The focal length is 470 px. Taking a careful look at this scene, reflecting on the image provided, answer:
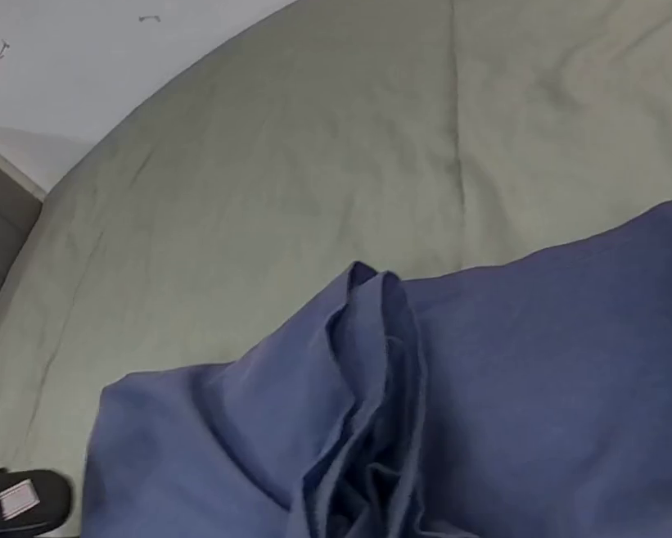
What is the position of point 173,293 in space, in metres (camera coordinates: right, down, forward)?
(-0.143, 0.016, 0.398)

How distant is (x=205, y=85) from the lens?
2.710ft

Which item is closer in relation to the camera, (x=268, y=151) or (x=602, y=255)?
(x=602, y=255)

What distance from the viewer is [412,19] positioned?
54.6cm

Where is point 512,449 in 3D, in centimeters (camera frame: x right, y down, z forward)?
(7.3, 7.2, 17.2)

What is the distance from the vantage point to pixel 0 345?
0.68 meters

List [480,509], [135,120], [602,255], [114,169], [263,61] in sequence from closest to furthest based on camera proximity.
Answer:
[480,509], [602,255], [263,61], [114,169], [135,120]

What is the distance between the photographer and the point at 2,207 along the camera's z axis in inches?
42.55

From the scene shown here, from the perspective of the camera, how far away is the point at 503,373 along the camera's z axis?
19.4 cm

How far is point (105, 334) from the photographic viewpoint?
43.0 cm

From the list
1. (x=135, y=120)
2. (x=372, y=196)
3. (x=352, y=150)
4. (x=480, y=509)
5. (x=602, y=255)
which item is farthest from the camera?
(x=135, y=120)

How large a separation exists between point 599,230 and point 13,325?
2.721ft

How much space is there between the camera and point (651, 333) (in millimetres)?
167

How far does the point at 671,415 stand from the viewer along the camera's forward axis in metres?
0.15

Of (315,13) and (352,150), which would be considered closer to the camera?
(352,150)

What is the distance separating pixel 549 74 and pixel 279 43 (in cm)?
54.0

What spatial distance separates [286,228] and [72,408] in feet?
0.87

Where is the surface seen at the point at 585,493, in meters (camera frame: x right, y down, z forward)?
(0.097, 0.082, 0.146)

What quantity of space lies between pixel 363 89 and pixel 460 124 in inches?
6.00

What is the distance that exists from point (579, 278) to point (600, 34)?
290 millimetres

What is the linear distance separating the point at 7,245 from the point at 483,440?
127.4cm

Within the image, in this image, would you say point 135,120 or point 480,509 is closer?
point 480,509

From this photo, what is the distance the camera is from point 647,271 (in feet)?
0.59
